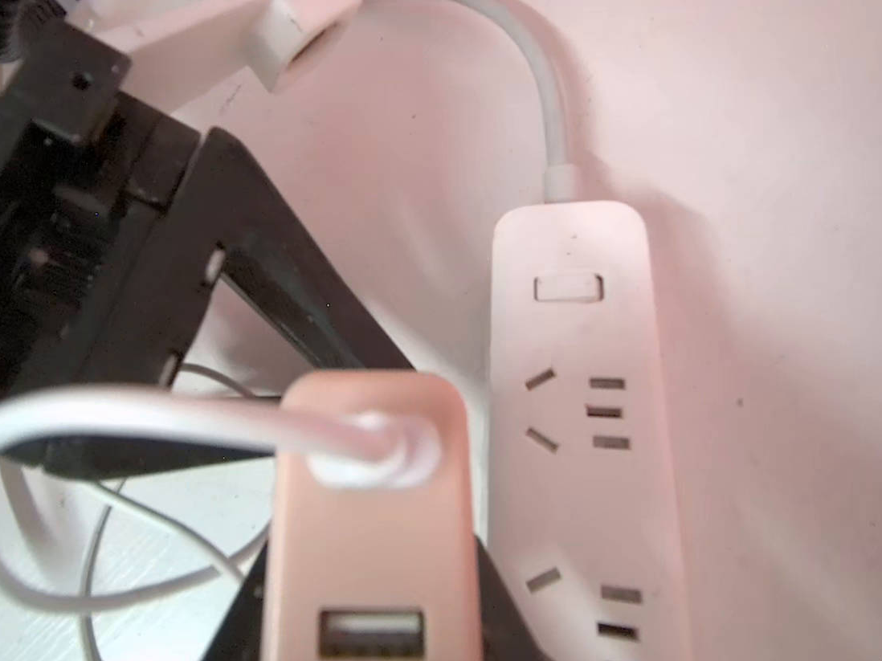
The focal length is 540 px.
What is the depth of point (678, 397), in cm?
14.5
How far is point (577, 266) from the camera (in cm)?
14.4
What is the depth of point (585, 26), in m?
0.209
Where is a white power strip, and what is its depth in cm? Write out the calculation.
Location: (582, 483)
Edges: (488, 484), (671, 465)
Apparent size = √((671 - 488)² + (484 - 465)²) = 184 px
Actual size ≈ 4.1 cm
Depth = focal length × actual size / apparent size = 540 × 4.1 / 184 = 12.0 cm
